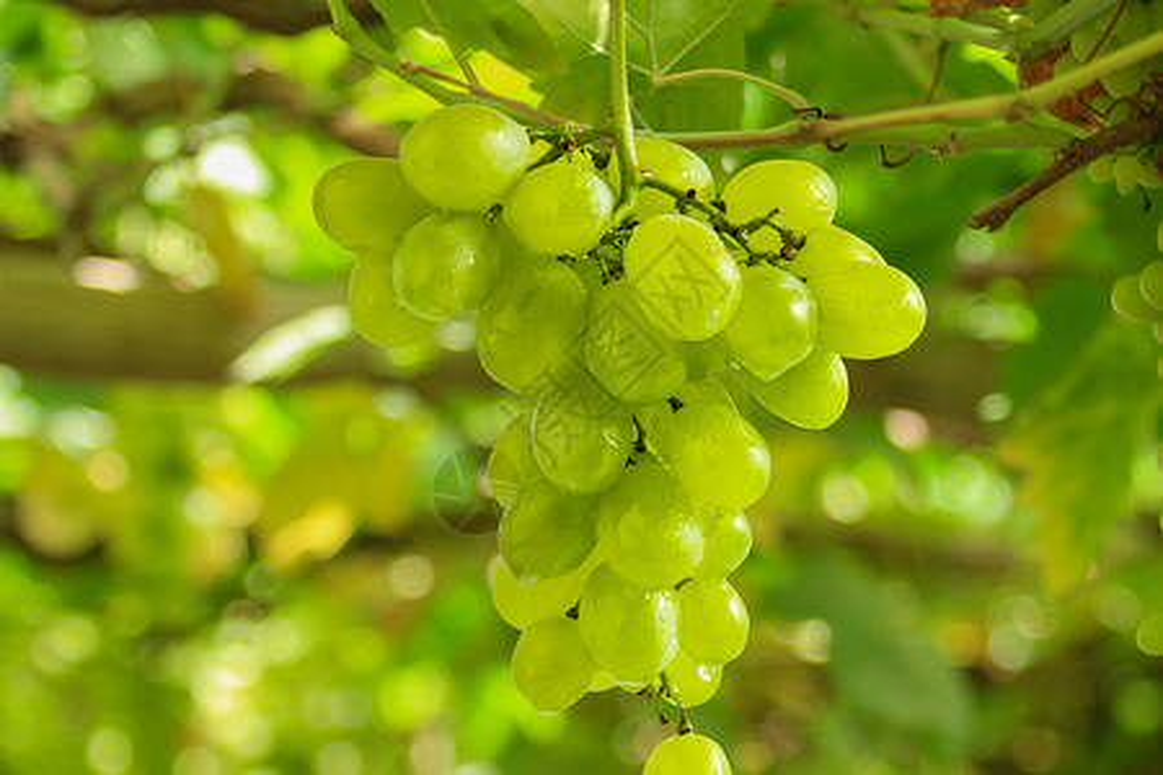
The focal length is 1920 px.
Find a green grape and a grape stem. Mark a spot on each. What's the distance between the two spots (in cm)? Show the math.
Green grape: pixel (531, 321), depth ≈ 32.9 cm
Grape stem: pixel (727, 223), depth ≈ 33.2 cm
Gap in the image plane ≈ 3.8 cm
Depth gap = 33.2 - 32.9 = 0.3 cm
Distance = sqrt(gap in the image plane^2 + depth gap^2) = sqrt(3.8^2 + 0.3^2) = 3.8 cm
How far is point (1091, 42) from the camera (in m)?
0.358
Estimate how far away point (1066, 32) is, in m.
0.359
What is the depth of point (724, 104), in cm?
41.4
